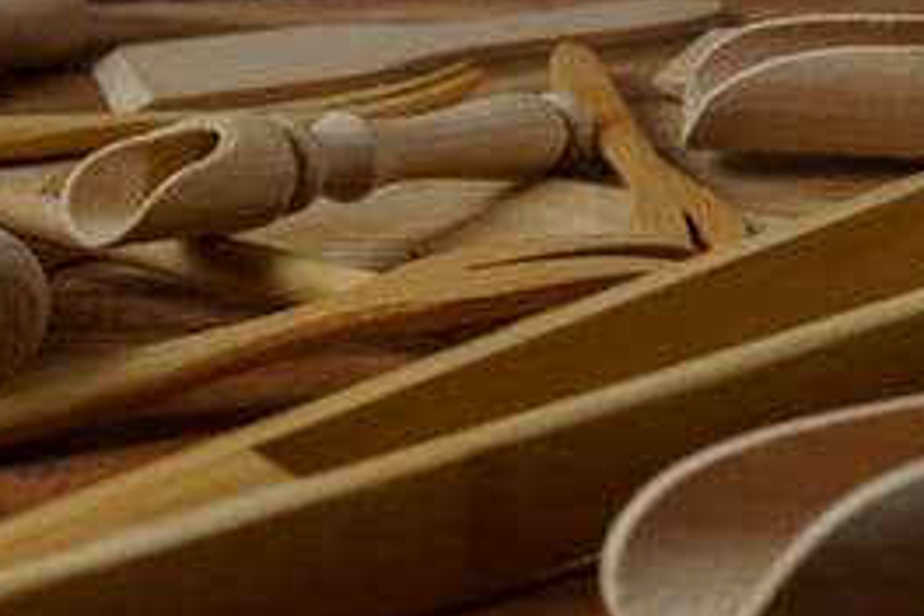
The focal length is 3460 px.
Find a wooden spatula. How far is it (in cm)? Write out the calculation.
Pixel: (369, 47)
Edge pixels: (96, 75), (719, 5)
Apparent size = √((719 - 96)² + (75 - 5)²) = 627 px
Actual size ≈ 20.3 cm
Distance from the camera = focal length · actual size / apparent size = 3460 · 20.3 / 627 = 112.0 cm
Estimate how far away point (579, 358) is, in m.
0.803
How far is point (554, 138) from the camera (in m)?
0.994
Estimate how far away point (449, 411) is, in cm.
78.3
